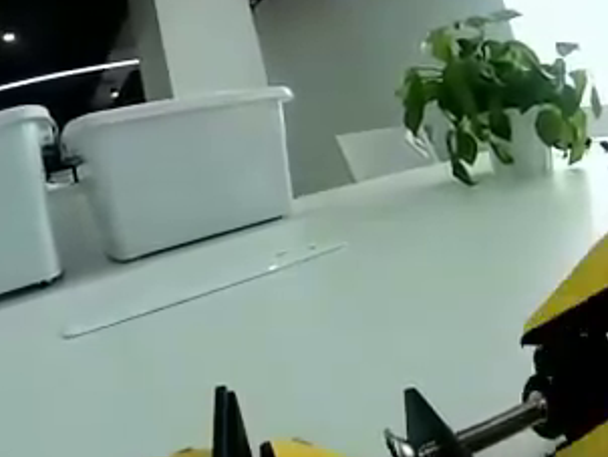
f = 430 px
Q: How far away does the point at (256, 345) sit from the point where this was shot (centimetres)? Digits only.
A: 24.9
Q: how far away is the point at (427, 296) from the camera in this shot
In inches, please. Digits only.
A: 10.7
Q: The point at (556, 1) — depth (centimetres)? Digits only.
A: 176.5
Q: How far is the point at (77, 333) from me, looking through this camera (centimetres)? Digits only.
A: 32.3
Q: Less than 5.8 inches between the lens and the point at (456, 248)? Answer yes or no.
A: No.
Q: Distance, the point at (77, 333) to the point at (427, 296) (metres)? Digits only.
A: 0.286
